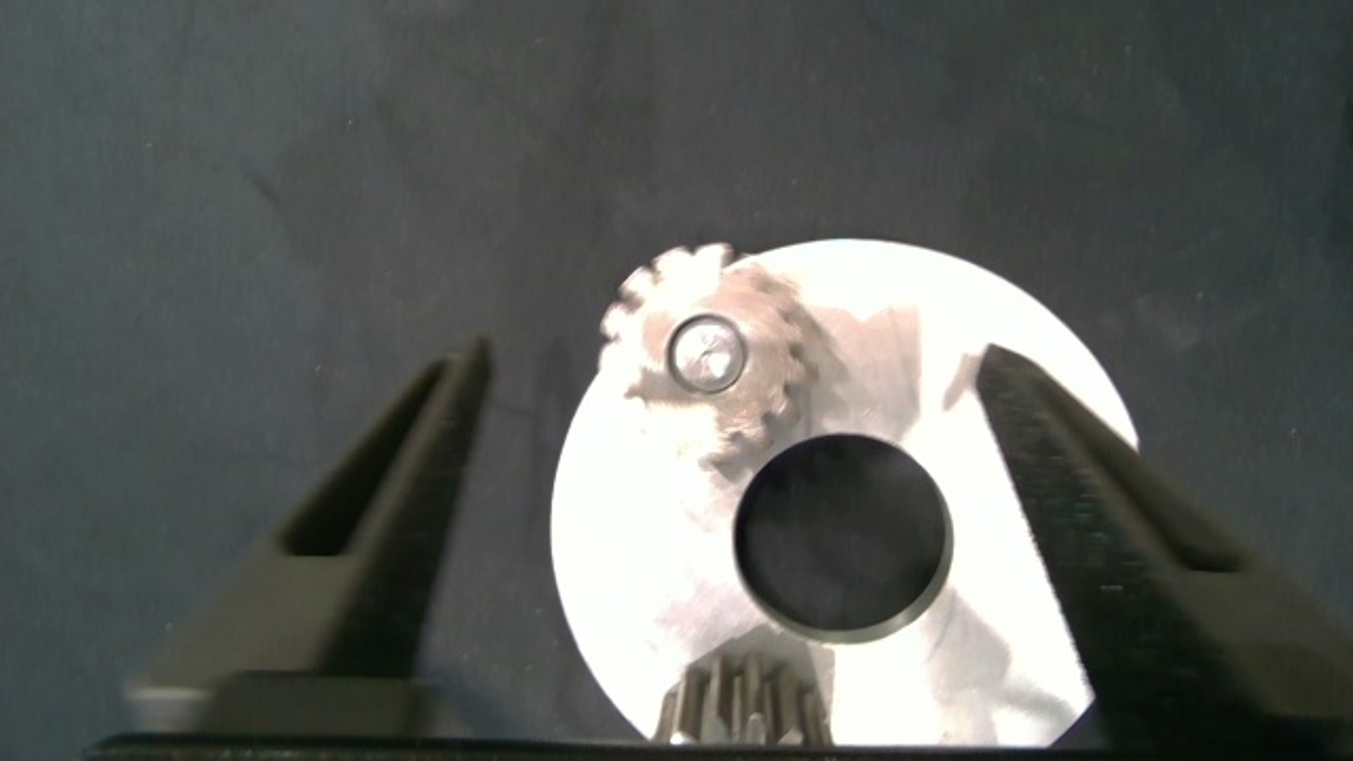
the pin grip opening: 0.6 inches.
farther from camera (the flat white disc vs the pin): The flat white disc.
